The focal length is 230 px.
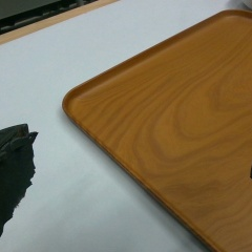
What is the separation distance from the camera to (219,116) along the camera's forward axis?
24.6 cm

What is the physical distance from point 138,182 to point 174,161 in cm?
4.1

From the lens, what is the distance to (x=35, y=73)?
1.093 feet

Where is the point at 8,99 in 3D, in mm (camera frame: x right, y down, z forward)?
(-154, -35, 295)

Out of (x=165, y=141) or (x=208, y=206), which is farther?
(x=165, y=141)

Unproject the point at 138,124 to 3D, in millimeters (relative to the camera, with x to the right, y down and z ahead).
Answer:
(13, -2, 245)

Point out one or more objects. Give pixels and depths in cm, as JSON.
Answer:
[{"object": "tray", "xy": [213, 114], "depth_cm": 24.8}]

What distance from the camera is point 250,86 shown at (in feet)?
0.91

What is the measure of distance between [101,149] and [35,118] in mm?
95

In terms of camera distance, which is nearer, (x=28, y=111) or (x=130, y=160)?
(x=130, y=160)

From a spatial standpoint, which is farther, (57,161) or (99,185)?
(57,161)

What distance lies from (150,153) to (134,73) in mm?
136

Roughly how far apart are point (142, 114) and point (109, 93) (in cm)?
5.6

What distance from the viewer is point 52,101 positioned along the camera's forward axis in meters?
0.29

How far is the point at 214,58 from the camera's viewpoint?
12.83 inches

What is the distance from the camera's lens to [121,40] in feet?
1.28

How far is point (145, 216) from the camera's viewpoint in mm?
180

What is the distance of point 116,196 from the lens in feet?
0.63
